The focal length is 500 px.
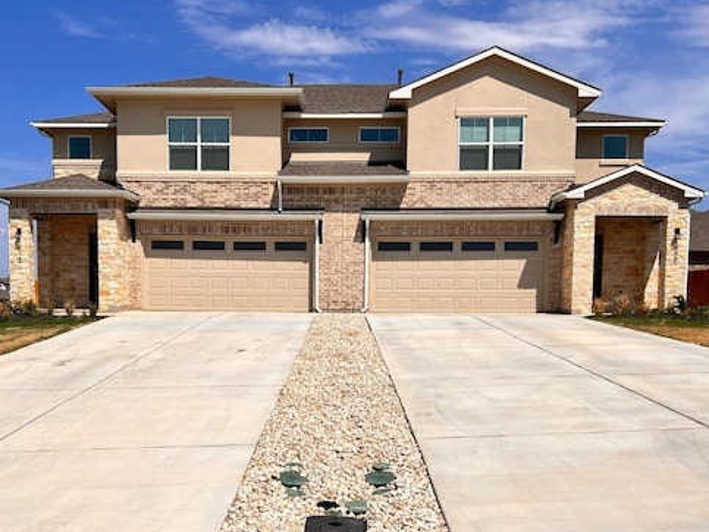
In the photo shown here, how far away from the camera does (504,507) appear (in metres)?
3.88

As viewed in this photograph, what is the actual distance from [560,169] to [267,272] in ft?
33.1

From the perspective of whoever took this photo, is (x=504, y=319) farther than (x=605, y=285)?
No

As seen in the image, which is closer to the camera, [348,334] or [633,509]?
[633,509]

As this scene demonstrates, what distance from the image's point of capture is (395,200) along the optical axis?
638 inches

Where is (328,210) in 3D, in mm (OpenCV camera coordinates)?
(-850, -1794, 16119)

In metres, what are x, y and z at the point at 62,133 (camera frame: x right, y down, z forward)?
(-10.26, -4.68, 17.60)

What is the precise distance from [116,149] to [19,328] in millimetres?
6902

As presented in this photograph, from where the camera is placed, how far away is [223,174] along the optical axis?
644 inches

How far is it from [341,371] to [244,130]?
1076 cm

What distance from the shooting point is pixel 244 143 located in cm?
1635

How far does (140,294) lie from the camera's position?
52.7ft

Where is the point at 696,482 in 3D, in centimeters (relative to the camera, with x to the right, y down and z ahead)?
(295, 187, 423)

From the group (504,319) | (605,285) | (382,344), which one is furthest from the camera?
(605,285)

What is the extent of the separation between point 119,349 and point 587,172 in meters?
15.8

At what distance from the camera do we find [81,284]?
1711 centimetres

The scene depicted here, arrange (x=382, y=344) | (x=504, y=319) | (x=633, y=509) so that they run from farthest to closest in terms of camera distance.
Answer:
(x=504, y=319), (x=382, y=344), (x=633, y=509)

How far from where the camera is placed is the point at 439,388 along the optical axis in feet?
23.4

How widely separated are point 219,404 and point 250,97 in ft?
39.9

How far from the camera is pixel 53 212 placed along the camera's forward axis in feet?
49.6

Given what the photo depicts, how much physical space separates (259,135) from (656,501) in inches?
589

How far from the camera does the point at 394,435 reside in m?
5.35

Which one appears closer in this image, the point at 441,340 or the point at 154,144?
the point at 441,340
